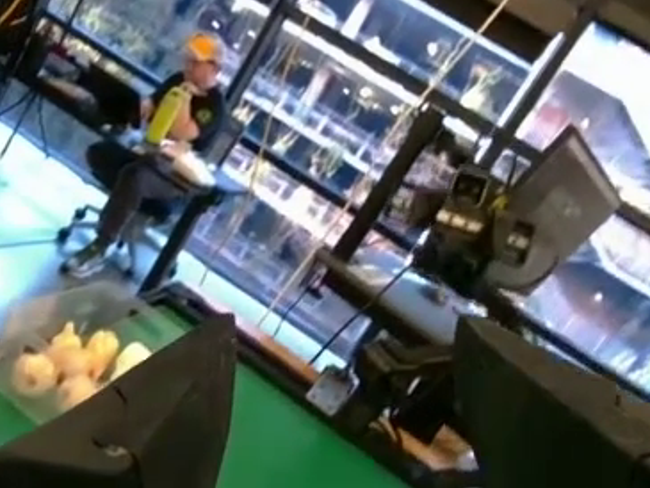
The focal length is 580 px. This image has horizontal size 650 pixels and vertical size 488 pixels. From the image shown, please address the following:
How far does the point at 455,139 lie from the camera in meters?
1.325

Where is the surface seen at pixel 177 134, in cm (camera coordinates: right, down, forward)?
(-70.1, -51.7, 269.0)

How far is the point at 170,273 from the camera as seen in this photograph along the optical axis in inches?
107.71

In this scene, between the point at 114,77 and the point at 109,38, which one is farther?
the point at 109,38

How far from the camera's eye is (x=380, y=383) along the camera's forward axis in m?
0.885

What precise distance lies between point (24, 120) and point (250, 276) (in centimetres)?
177.0

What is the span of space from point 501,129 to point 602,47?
28.13 inches

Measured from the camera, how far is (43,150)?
360.9 centimetres

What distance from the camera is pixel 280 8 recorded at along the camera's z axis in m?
3.559

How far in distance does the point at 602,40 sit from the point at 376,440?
3.267 m

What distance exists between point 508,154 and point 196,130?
1894 millimetres

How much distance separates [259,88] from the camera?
3.679m

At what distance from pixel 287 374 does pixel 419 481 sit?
0.260 metres

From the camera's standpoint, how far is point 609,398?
7.2cm

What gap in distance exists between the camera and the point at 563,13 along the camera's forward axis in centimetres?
328.7

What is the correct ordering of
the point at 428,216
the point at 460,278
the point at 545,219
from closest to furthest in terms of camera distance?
the point at 428,216 → the point at 460,278 → the point at 545,219

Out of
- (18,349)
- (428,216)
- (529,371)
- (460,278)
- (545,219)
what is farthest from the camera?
(545,219)

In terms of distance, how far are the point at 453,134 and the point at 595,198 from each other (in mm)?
413

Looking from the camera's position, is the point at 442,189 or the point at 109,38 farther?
the point at 109,38

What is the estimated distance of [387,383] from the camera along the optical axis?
2.871ft

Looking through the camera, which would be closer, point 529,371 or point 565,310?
point 529,371

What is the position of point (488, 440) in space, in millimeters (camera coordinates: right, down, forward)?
(26, 32, 93)

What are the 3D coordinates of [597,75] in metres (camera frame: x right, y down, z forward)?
(1.588, -0.985, 3.445)
